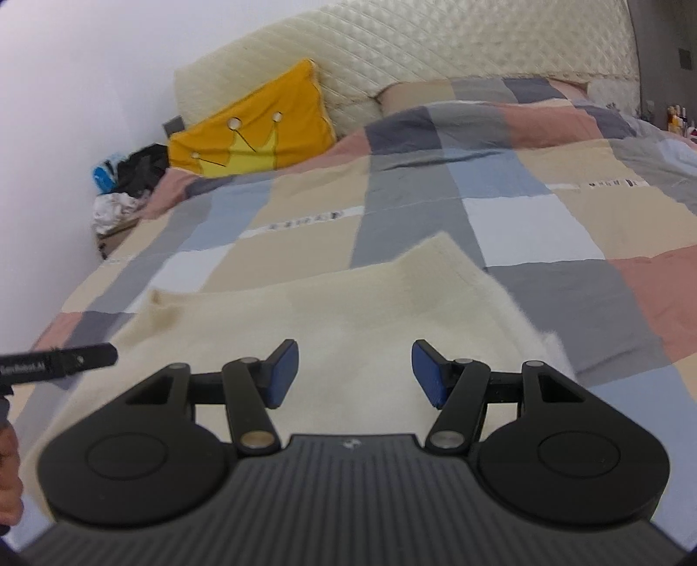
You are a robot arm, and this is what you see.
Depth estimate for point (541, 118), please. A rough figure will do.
approximately 59 centimeters
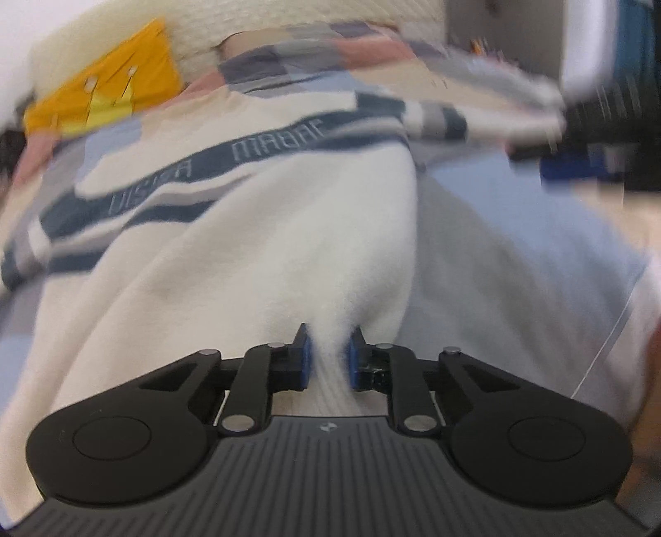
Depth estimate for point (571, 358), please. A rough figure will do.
approximately 16 centimeters
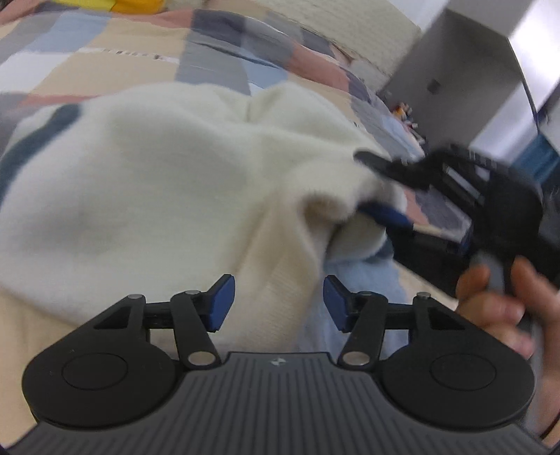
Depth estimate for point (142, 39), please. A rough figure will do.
approximately 45 centimeters
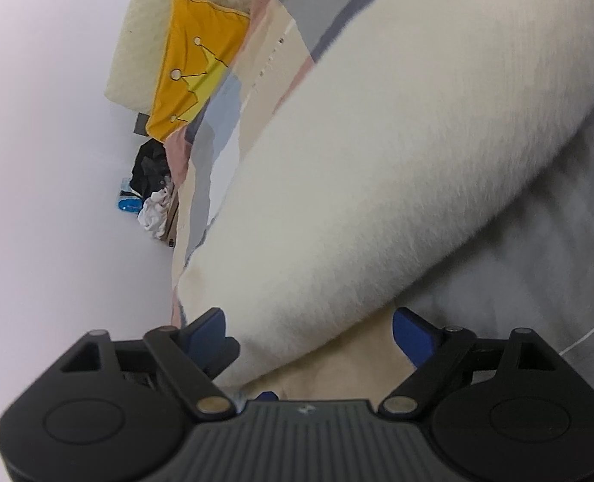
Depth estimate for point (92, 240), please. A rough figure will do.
approximately 135 centimeters
